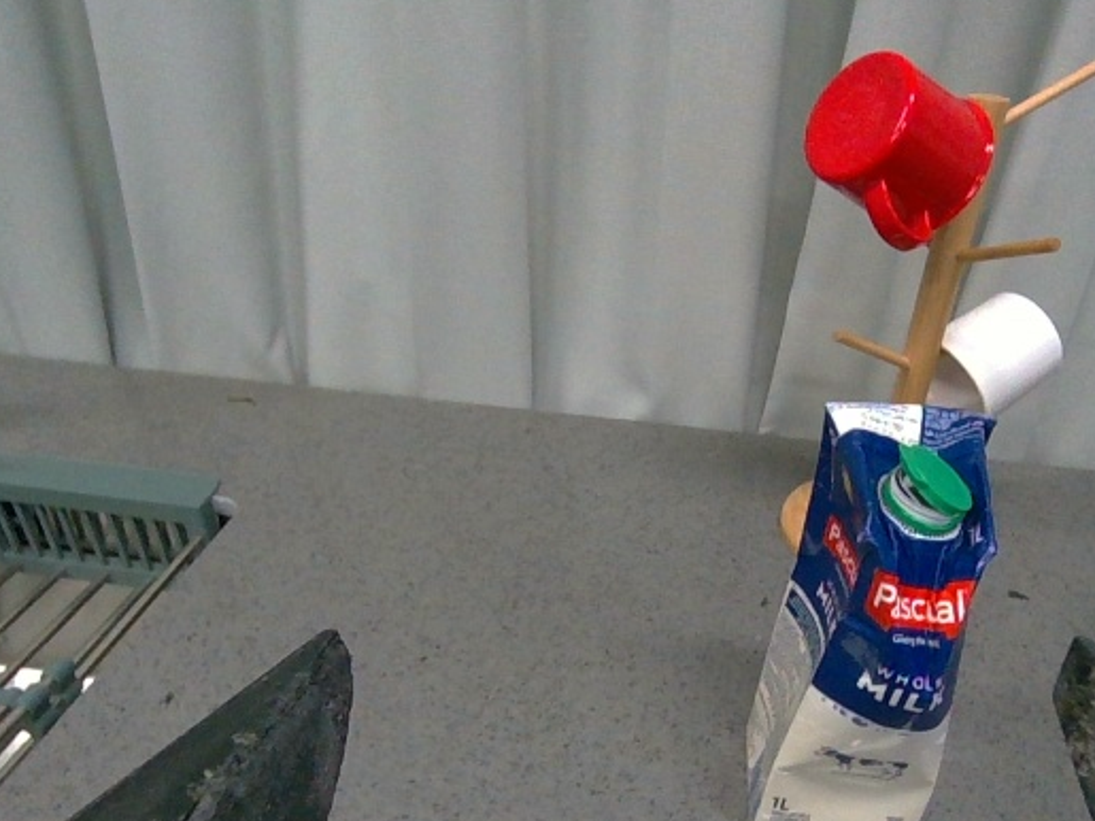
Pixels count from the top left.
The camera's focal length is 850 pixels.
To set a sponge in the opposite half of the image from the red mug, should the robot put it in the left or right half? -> Left
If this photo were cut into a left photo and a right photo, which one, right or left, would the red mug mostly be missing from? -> Left
